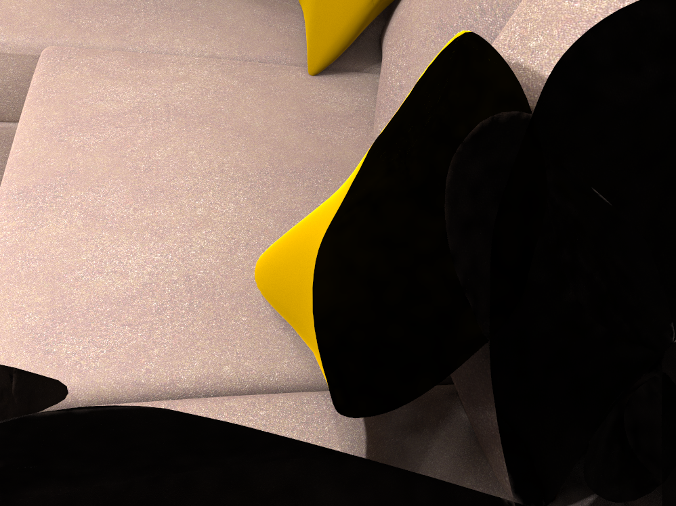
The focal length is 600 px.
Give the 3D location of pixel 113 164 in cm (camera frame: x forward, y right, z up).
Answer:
(117, -44, 17)

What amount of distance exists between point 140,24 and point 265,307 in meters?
0.98

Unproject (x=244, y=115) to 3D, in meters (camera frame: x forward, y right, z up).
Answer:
(1.37, -0.21, 0.31)

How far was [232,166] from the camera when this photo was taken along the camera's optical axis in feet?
4.01

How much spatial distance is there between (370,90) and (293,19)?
0.36m

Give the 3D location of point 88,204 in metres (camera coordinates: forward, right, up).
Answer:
(1.09, -0.45, 0.09)

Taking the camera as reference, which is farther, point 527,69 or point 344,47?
point 344,47

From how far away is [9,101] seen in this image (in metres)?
1.56

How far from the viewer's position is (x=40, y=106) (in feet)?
4.22

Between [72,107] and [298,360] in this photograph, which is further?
[72,107]

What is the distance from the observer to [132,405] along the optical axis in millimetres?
866

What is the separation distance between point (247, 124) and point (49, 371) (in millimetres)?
692

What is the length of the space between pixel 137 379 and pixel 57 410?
12 cm

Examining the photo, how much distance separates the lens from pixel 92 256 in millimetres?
1014

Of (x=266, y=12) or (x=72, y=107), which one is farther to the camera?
(x=266, y=12)

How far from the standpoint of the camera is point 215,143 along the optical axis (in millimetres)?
1264

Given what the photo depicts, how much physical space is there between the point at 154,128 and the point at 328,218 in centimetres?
57

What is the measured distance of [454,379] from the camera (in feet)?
3.18

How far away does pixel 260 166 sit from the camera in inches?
48.9

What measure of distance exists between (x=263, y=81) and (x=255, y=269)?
65 centimetres

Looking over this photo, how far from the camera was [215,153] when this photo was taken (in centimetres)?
124

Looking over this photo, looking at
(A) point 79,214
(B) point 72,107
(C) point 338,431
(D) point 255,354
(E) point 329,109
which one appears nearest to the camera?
(C) point 338,431

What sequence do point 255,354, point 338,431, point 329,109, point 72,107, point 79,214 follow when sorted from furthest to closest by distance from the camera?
point 329,109, point 72,107, point 79,214, point 255,354, point 338,431
